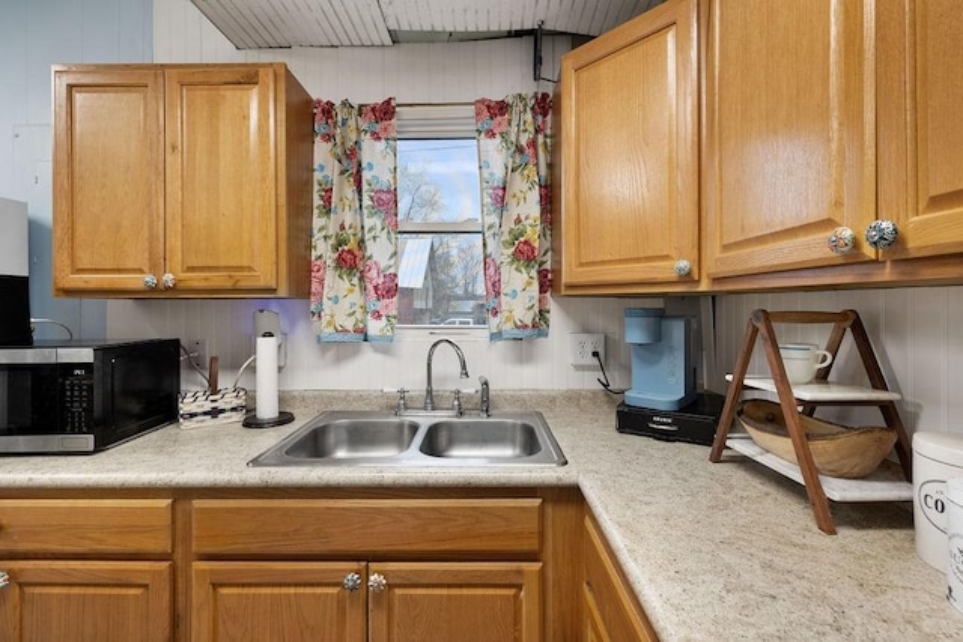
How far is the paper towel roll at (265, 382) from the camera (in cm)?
158.4
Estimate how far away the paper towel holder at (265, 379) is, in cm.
157.7
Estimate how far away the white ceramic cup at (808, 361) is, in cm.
97.9
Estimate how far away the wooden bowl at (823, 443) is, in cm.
83.7
